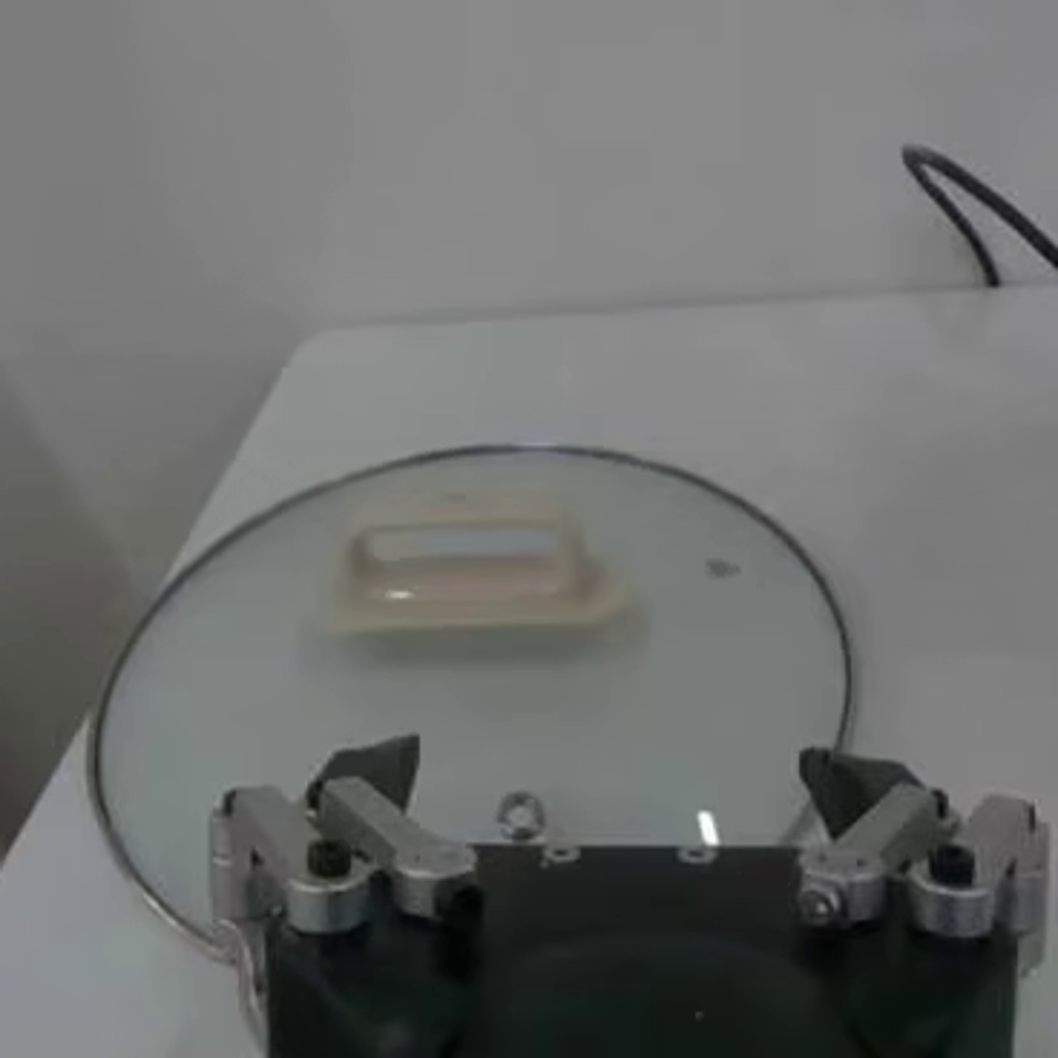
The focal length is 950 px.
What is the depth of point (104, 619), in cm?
77.9
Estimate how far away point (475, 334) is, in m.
0.607
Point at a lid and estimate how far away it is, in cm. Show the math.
Pixel: (504, 674)
Endpoints: (94, 740), (838, 604)
Size in pixels = sqrt((838 - 94)^2 + (740 - 604)^2) = 756 px
Physical size: about 28.0 cm
Distance from the camera = focal length * physical size / size in pixels = 950 * 28.0 / 756 = 35.2 cm
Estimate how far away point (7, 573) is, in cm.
75.3
